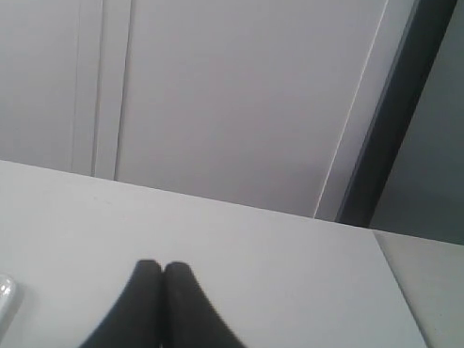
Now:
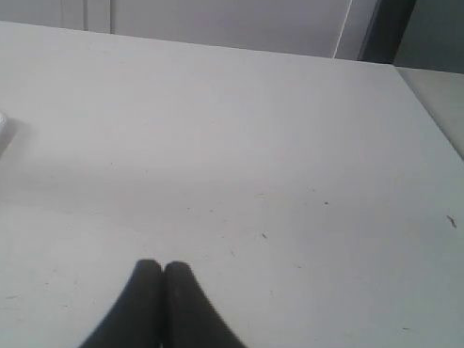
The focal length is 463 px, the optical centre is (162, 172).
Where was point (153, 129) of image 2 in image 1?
hidden
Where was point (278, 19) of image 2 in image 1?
[268, 162]
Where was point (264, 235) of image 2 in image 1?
out of view
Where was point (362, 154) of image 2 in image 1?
[337, 337]
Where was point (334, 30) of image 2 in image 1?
[320, 175]
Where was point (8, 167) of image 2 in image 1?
[13, 344]
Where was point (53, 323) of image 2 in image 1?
out of view
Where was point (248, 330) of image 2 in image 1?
out of view
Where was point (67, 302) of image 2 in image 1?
out of view
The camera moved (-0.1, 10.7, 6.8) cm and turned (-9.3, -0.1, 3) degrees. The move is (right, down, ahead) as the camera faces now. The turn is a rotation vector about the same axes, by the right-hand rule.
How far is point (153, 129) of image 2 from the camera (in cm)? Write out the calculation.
Match in image 1: hidden, so can't triangulate
Estimated depth: about 49.6 cm
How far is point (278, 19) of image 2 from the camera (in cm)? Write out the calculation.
Match in image 1: (268, 162)
Lens distortion: small
With the camera's turn undone = (268, 162) rotated by (9.3, 0.1, -3) degrees = (268, 80)
Disparity in y = 80 - 19 = 61 px
Pixels from centre = 80 - 172 = -92 px
Depth = (focal length * move down - pixels from centre * move ahead) / disparity = (463 * 10.7 - (-92) * 6.8) / 61 = (4954.1 - (-625.6)) / 61 = 5579.7 / 61 = 91.5 cm
